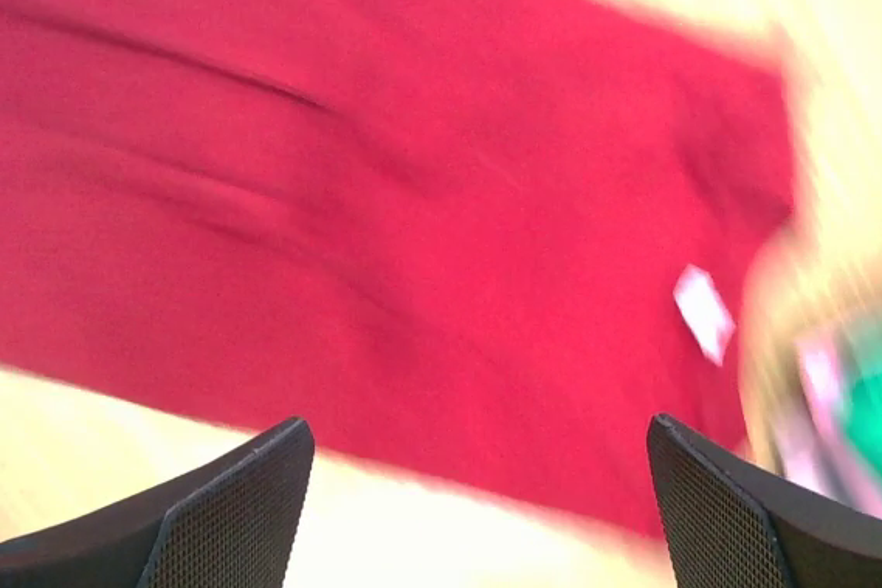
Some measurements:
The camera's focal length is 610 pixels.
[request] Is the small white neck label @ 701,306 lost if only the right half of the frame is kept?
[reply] no
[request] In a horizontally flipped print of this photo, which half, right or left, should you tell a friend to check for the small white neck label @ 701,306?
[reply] left
